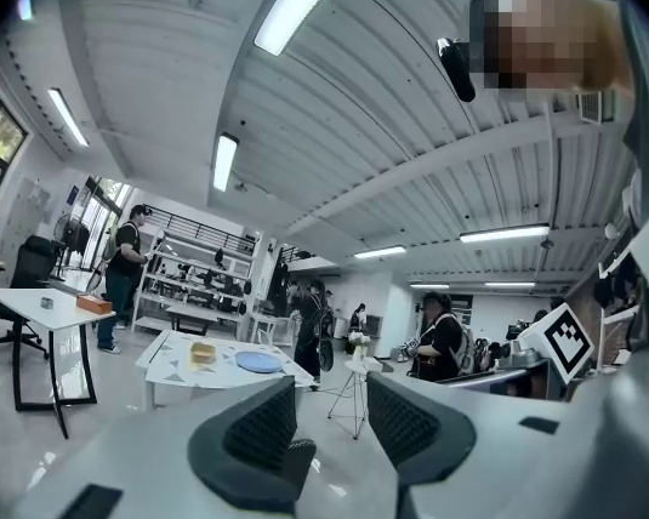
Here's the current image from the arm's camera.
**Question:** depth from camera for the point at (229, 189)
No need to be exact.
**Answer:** roughly 3.2 metres

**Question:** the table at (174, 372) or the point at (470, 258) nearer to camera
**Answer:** the table at (174, 372)

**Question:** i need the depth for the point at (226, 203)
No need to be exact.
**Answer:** roughly 3.7 metres

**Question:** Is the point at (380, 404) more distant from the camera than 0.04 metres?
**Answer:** yes

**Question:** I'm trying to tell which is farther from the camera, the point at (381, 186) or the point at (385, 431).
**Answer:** the point at (381, 186)

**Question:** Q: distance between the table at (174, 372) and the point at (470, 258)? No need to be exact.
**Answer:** roughly 4.8 metres

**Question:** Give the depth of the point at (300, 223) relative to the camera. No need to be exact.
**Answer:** roughly 3.9 metres

